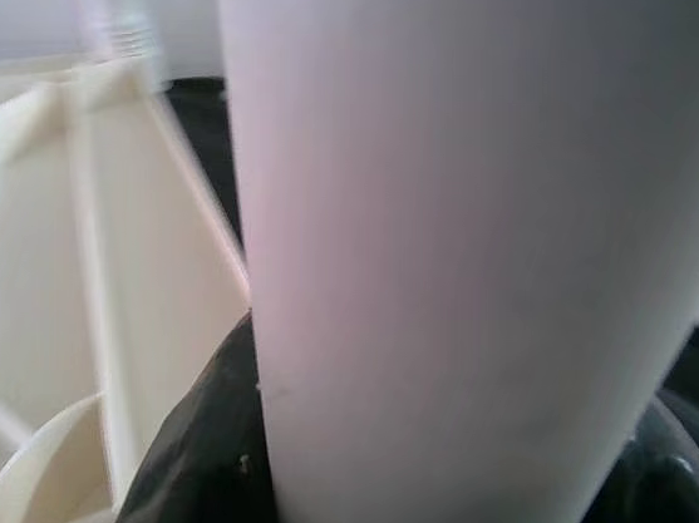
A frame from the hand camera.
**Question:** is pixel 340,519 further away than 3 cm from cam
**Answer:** Yes

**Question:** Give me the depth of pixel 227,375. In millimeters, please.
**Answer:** Roughly 64 mm

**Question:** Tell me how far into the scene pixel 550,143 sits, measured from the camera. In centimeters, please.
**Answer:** Roughly 4.2 cm

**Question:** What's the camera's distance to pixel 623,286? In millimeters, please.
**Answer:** Roughly 48 mm

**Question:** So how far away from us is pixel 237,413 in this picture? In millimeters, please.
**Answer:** Roughly 61 mm

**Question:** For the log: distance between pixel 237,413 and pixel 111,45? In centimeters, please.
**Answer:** Roughly 50.2 cm

